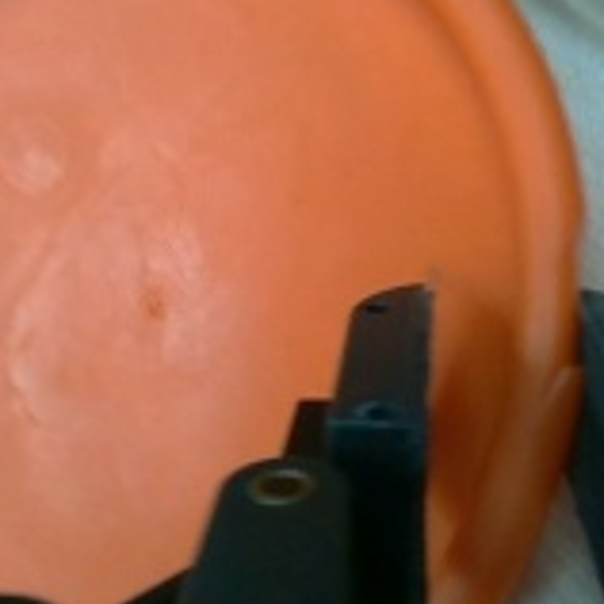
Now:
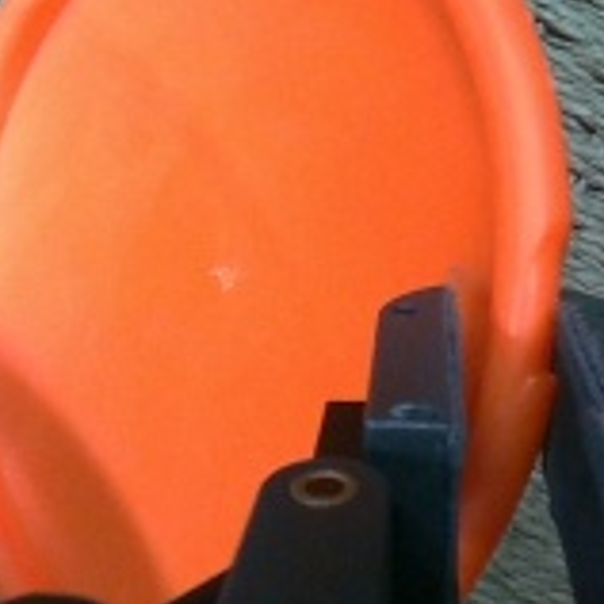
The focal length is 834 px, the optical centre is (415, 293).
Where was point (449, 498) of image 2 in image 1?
on the gripper
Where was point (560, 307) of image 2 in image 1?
on the gripper
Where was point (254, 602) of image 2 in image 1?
on the gripper
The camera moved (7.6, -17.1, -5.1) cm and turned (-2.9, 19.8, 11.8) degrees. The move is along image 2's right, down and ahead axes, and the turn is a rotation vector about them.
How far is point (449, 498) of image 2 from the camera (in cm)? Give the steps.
Same point in image 1: it moves with the camera, so can't triangulate
Depth by eye ~ 7.2 cm
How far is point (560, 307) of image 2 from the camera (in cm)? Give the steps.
Same point in image 1: it moves with the camera, so can't triangulate
Depth by eye ~ 9.3 cm
